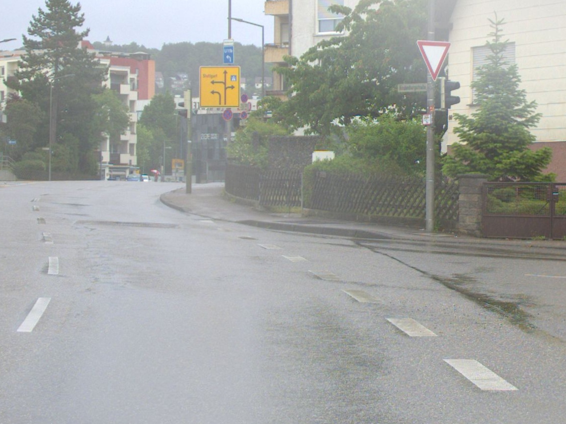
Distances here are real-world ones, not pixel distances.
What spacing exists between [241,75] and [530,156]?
1244 inches

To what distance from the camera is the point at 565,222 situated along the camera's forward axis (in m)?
30.1

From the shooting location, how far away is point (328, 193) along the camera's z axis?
1409 inches

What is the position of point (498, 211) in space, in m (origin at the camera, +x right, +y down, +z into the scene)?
(3.90, -0.01, 30.97)

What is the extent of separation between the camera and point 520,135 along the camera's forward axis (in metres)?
31.9

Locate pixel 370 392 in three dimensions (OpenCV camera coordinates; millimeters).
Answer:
(559, 1145, 10955)

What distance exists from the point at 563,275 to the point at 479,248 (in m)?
6.02

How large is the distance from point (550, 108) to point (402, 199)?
15.1 ft

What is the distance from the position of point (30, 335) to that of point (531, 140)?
64.5ft

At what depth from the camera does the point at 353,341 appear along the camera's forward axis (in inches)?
539

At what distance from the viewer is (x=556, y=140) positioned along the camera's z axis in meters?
35.4

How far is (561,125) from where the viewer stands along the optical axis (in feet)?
116

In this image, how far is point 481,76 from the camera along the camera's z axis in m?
38.1

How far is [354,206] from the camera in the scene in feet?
114

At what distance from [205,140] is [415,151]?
624 inches

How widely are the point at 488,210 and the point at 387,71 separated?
37.8 feet

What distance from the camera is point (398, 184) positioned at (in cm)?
3313

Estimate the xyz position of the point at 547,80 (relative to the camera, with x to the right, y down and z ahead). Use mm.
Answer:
(5534, -2732, 35850)
